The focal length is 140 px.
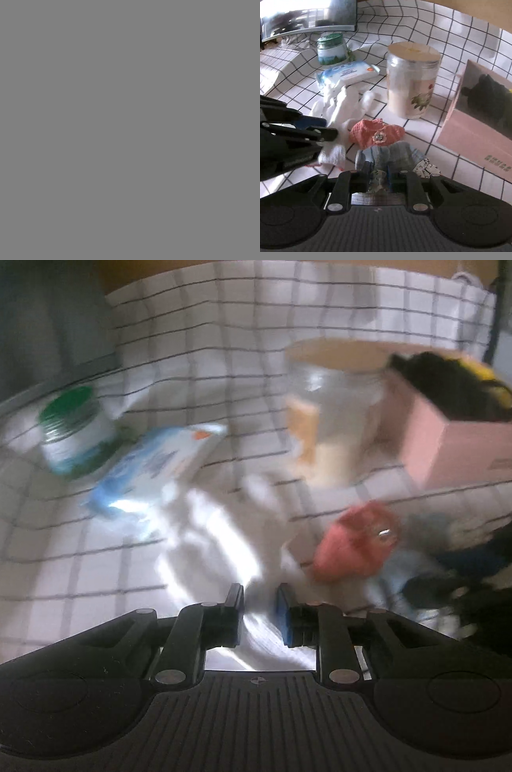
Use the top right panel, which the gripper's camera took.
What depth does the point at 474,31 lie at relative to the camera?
0.775ft

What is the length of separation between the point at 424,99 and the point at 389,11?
0.312m

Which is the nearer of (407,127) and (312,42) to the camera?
(407,127)

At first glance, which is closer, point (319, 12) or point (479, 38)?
point (479, 38)

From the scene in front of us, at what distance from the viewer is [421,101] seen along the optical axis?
7.80 inches

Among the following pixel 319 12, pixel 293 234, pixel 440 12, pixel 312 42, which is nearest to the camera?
pixel 293 234

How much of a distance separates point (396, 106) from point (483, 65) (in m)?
0.287

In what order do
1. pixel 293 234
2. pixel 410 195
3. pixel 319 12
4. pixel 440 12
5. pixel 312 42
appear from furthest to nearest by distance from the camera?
1. pixel 312 42
2. pixel 319 12
3. pixel 440 12
4. pixel 410 195
5. pixel 293 234

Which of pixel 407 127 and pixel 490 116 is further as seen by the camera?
pixel 407 127

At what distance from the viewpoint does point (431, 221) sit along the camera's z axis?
0.045 m

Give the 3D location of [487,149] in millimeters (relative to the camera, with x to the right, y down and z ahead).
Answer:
(130, 28, 149)

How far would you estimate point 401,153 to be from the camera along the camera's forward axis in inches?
5.64

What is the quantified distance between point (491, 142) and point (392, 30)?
34.8cm

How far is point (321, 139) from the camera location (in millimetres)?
154

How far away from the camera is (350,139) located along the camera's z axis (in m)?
0.191

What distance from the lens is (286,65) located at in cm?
29.9

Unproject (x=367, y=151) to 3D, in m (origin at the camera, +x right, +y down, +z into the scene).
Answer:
(-0.020, 0.026, 0.148)

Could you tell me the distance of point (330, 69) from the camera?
0.304 metres

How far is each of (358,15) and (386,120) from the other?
1.288 feet

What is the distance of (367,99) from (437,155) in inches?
6.02

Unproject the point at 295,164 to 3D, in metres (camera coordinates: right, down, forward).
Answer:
(-0.074, 0.031, 0.099)

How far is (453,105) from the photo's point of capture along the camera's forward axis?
0.159m

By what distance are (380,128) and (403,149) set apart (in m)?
0.037
